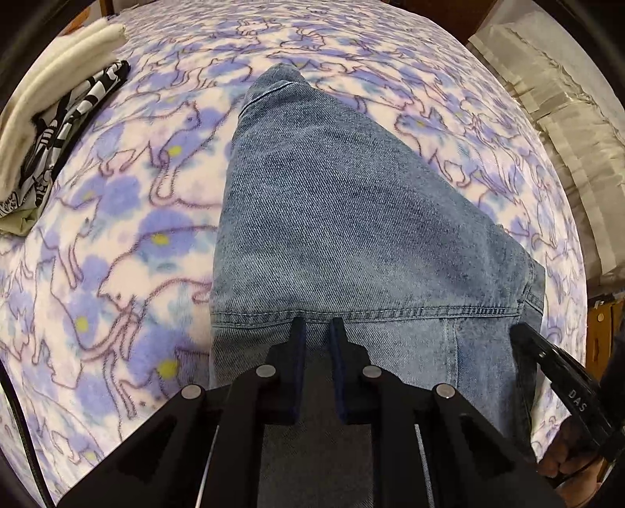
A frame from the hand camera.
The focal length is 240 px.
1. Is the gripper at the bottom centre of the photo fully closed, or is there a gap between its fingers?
The gripper is slightly open, with a narrow gap between its fingers.
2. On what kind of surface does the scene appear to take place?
A bed with a patterned cover
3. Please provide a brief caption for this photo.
Robotic gripper above folded denim
4. Camera distance of the spot located at [117, 235], in mm? A rough figure will do.
110 mm
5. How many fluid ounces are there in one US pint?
16 US fluid ounces
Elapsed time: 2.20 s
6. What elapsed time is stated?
The stated elapsed time is 2.20 s.
